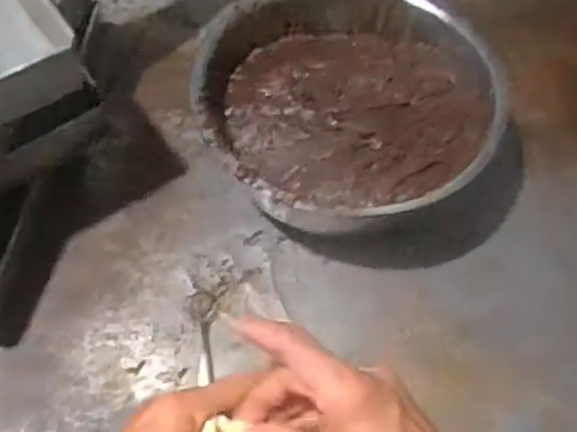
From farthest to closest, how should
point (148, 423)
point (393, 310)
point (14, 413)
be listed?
point (393, 310) → point (14, 413) → point (148, 423)

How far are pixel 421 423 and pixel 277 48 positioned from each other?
2.011 ft

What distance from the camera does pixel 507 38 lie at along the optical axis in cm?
102.5

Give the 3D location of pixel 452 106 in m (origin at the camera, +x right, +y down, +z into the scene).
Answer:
(0.193, -0.129, 0.798)

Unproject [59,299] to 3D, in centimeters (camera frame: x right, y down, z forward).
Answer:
(-25.5, 9.3, 76.1)

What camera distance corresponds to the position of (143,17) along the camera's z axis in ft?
3.363

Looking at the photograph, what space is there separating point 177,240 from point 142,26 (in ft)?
1.269

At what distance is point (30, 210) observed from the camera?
0.736m

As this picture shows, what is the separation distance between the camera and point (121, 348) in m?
0.736

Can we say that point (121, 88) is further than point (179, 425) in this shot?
Yes

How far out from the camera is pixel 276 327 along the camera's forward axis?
0.378 m

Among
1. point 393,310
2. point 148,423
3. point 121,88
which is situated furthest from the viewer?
point 121,88

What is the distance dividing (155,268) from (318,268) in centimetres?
18.8

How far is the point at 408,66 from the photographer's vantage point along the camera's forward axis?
0.837 meters

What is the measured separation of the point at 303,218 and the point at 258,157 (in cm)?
8.9

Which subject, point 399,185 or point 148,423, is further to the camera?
point 399,185

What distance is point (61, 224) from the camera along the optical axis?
77.3cm

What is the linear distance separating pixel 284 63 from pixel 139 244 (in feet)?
0.930

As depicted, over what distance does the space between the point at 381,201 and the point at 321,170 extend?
0.077 metres

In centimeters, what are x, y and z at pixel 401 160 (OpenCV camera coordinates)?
(12.9, -6.3, 77.0)

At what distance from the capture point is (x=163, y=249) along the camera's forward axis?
79.5 cm

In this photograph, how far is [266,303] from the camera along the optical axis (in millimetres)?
759

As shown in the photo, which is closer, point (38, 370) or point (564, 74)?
point (38, 370)
